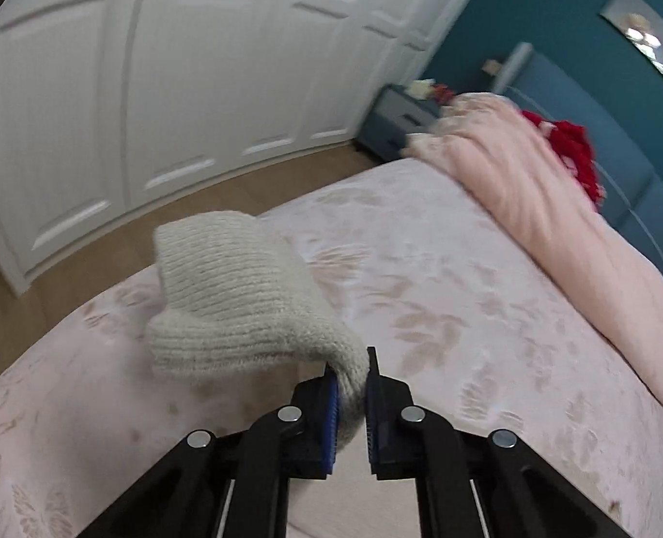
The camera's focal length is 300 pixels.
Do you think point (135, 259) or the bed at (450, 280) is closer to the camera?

Closer: the bed at (450, 280)

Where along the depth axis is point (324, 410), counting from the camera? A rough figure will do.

Its depth is about 8cm.

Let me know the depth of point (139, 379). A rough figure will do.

Looks like 18cm.

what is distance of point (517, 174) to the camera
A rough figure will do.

It's roughly 58cm from the lens.

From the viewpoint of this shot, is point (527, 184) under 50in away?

Yes.

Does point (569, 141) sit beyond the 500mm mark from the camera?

Yes.

